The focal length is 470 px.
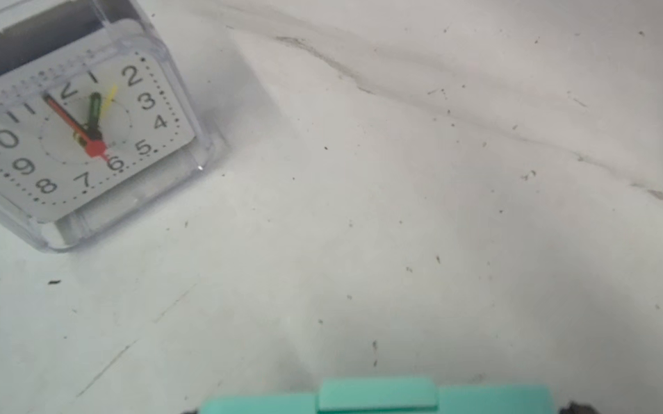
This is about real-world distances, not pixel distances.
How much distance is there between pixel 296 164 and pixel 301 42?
0.057 m

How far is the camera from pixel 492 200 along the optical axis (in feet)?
0.515

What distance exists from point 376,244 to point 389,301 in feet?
0.060

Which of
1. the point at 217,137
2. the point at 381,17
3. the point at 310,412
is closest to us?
the point at 310,412

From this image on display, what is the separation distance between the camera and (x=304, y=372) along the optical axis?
0.139 m

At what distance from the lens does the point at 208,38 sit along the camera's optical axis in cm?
20.2

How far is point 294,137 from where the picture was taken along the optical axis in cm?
17.6

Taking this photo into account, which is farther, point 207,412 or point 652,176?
point 652,176

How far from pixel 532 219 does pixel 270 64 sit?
0.117 m

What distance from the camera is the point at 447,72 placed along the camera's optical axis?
0.601 feet

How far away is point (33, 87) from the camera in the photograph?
0.408 feet

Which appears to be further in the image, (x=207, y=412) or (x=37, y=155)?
(x=37, y=155)

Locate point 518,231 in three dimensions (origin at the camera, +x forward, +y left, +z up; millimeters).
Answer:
(151, -63, -7)

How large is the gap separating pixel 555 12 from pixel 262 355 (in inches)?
6.97

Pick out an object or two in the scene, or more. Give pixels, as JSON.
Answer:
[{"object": "clear clock", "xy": [55, 115]}]

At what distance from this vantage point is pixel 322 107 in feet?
0.592

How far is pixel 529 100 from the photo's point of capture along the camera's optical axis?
0.570 ft

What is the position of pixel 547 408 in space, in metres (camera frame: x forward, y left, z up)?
(0.074, -0.035, -0.030)
